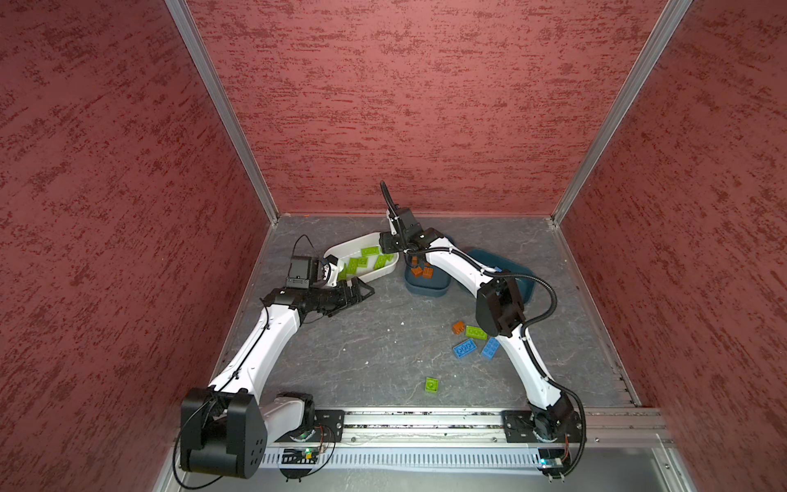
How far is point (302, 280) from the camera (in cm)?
64.8
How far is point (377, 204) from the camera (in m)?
1.250
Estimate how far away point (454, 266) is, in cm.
68.4
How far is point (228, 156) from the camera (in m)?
0.971
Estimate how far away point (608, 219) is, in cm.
99.0
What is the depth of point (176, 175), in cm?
74.6
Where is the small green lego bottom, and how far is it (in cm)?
(432, 384), 83.4 cm
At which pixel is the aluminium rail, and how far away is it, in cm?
(605, 427), 76.9 cm
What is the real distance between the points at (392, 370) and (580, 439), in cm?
49.8
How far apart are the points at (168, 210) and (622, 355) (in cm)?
133.1
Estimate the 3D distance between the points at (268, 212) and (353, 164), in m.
0.439
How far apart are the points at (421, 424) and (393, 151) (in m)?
0.841
